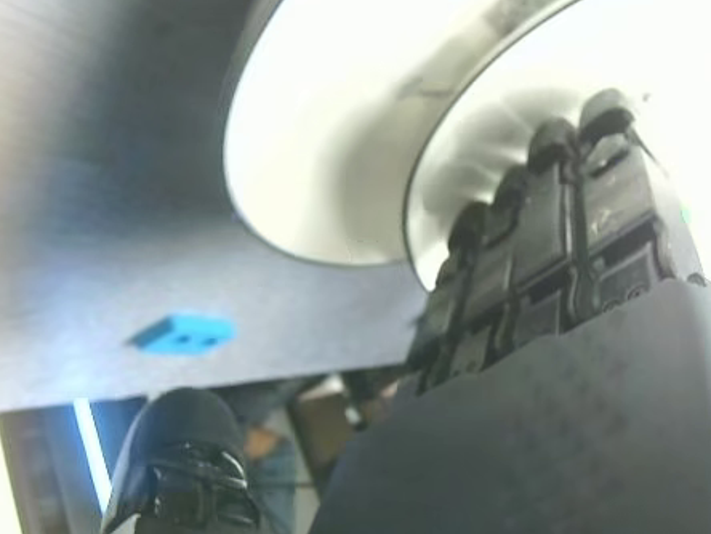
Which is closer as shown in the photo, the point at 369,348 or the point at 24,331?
the point at 24,331

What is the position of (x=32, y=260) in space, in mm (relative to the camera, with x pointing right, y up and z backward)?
(-99, 2, -178)

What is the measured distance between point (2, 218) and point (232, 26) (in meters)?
0.085

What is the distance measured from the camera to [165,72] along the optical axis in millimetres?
131

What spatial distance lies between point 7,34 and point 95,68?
0.017m

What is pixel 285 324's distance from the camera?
0.325m

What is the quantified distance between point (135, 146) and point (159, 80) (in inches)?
0.93

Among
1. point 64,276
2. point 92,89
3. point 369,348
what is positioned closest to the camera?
point 92,89

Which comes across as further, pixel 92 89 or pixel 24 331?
pixel 24 331

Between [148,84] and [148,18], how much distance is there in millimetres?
19

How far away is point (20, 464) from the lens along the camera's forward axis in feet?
1.440

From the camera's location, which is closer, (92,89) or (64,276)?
(92,89)

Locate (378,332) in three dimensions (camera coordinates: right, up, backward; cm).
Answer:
(1.9, -5.4, -43.4)

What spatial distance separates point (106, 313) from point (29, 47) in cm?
13.3

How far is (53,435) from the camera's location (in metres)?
0.468

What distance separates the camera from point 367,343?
449 millimetres

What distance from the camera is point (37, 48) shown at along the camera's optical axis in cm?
11.5

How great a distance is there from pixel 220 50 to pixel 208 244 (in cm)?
9.1

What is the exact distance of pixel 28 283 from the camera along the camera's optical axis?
0.618ft

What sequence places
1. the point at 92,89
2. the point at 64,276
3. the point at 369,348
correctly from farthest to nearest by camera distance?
the point at 369,348, the point at 64,276, the point at 92,89

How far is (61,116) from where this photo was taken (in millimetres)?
132

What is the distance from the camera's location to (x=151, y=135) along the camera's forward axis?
0.482ft

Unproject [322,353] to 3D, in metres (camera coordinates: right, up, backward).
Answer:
(-0.025, -0.068, -0.421)
